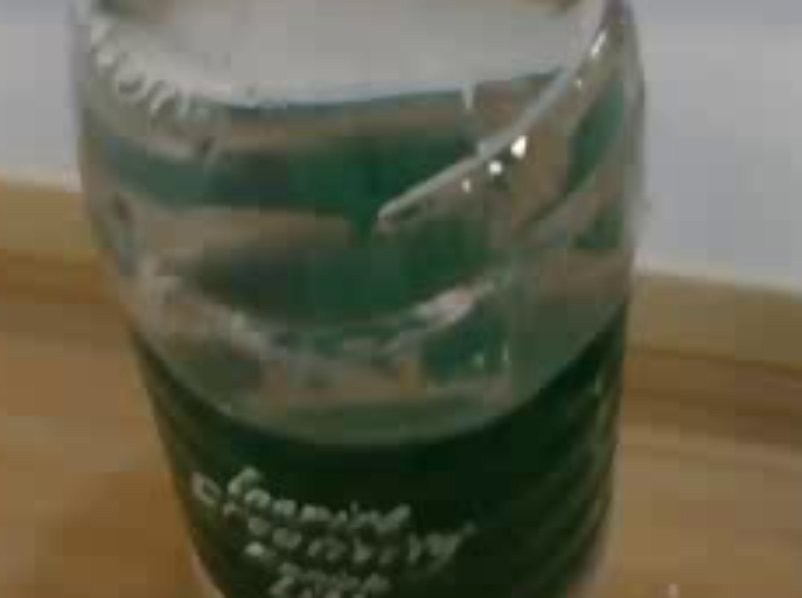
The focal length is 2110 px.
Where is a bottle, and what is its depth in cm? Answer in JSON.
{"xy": [362, 89], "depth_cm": 18.9}
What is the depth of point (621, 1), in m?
0.213
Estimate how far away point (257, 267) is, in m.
0.203
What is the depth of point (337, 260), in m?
0.201
